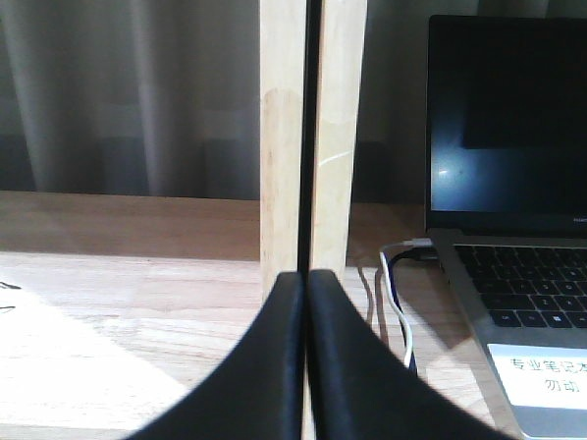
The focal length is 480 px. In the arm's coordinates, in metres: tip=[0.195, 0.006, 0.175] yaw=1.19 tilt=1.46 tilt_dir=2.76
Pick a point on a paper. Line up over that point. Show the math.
Paper: at (542, 376)
Going straight down, the gripper lands: below the image
Gap right in the image ~ 0.160 m
Gap up in the image ~ 0.121 m
Image right, in the arm's axes = (cos(yaw), sin(yaw)) = (cos(1.19), sin(1.19)) = (0.372, 0.928)
Image up, in the arm's axes = (-sin(yaw), cos(yaw)) = (-0.928, 0.372)
Move = gap right * image right + gap up * image up = 0.160 * (0.372, 0.928) + 0.121 * (-0.928, 0.372) = (-0.053, 0.193) m
New position = tip + move = (0.195, 0.006) + (-0.053, 0.193) = (0.142, 0.199) m
Distance to move = sqrt((-0.053)**2 + 0.193**2) = 0.200 m
Lined up before the move (within 0.02 m)? 0.200 >= 0.02, so no
